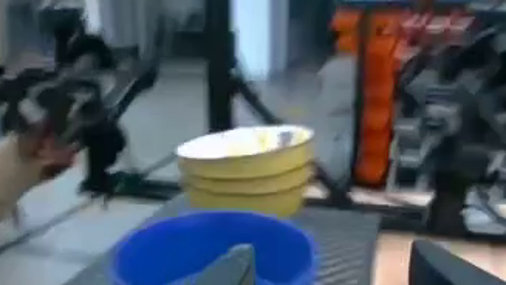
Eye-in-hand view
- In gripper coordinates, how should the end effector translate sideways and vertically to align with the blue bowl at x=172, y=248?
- left by 8.6 centimeters and down by 11.2 centimeters
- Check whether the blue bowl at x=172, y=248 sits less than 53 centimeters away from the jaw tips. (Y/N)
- Y
